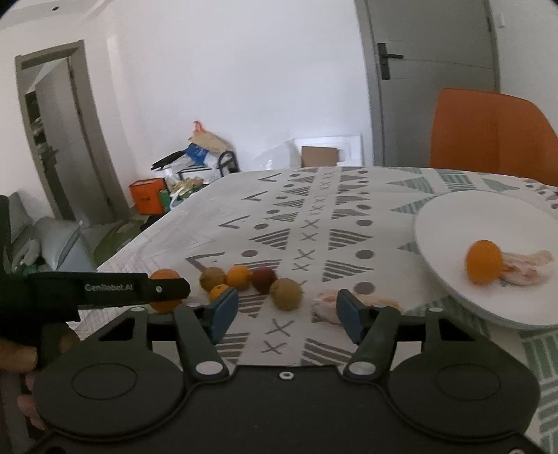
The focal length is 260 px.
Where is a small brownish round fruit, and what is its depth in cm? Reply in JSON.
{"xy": [285, 292], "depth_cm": 21.0}
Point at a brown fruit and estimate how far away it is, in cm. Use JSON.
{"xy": [264, 276], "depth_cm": 23.3}
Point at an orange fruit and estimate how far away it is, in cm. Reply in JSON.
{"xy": [483, 262], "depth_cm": 17.2}
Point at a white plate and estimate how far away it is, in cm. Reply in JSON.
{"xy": [452, 221], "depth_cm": 24.2}
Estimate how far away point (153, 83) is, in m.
1.74
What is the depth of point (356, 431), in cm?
3.7
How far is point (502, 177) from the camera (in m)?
0.36
